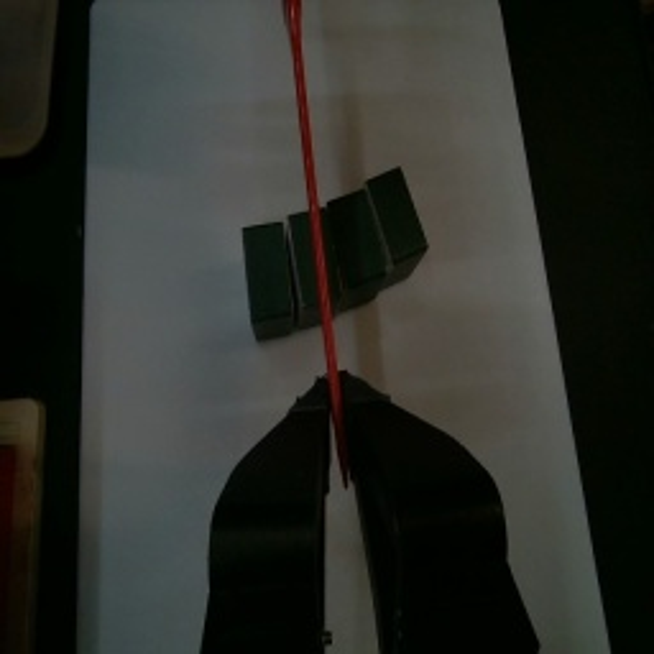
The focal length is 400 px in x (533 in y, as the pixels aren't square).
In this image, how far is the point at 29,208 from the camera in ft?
0.690

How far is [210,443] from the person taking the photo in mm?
197

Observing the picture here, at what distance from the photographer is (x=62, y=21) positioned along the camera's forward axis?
22.9 centimetres

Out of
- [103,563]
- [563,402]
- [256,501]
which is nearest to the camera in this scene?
[256,501]

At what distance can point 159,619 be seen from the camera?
7.21 inches

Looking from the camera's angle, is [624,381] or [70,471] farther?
[624,381]

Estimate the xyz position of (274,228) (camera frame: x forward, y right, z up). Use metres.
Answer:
(0.181, -0.024, 0.036)

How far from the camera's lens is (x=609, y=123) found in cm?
24.3

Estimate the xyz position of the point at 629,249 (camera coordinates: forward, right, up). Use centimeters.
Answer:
(23.0, 17.8, 3.8)

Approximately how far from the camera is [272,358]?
0.206m

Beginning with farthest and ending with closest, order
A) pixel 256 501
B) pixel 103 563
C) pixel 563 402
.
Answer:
pixel 563 402 > pixel 103 563 > pixel 256 501

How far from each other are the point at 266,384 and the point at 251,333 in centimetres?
2.2

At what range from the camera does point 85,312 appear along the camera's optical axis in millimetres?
204

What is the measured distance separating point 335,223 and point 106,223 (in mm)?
128

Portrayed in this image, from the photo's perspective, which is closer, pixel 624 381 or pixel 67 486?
pixel 67 486

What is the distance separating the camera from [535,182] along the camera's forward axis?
9.17 inches

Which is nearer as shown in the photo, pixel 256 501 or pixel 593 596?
pixel 256 501

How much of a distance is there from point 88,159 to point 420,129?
0.624 feet

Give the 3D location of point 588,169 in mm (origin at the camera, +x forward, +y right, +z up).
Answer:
(237, 159, 75)

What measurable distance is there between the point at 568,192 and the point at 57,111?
299mm

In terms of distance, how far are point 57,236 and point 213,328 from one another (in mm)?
93

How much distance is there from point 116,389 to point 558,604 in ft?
0.778

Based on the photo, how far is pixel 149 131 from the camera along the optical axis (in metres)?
0.222
